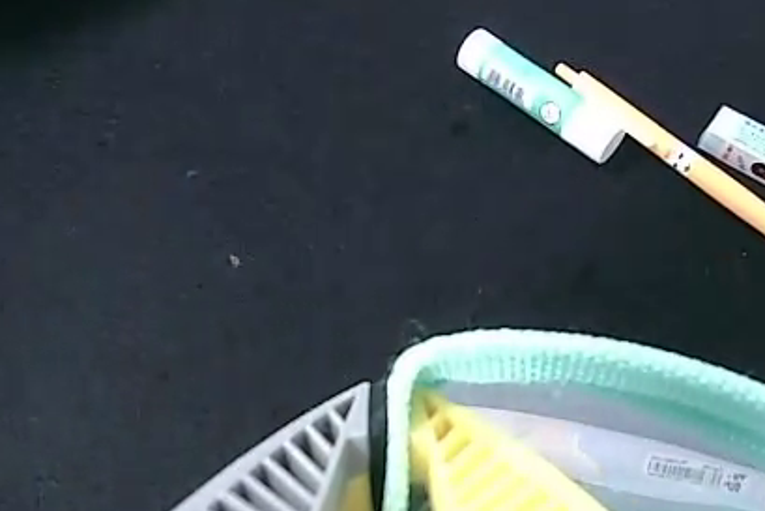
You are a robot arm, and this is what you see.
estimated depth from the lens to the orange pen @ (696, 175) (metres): 0.299
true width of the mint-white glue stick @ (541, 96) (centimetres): 1.6
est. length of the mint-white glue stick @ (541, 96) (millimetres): 67
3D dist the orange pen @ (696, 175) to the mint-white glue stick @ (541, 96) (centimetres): 6.1
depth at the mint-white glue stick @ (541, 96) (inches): 11.9
